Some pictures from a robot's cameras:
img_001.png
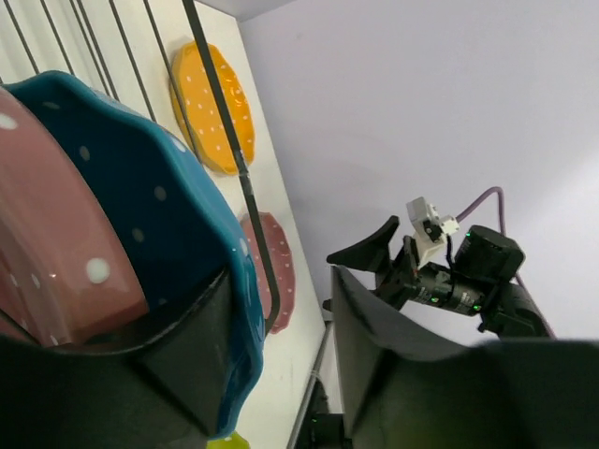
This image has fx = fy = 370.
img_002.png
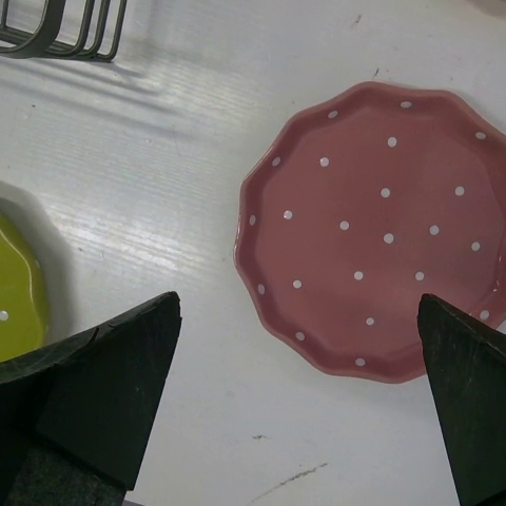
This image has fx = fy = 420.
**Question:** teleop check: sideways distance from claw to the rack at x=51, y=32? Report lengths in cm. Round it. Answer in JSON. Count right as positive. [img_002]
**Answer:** {"right_cm": -11}

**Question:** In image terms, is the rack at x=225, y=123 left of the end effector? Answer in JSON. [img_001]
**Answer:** {"value": true}

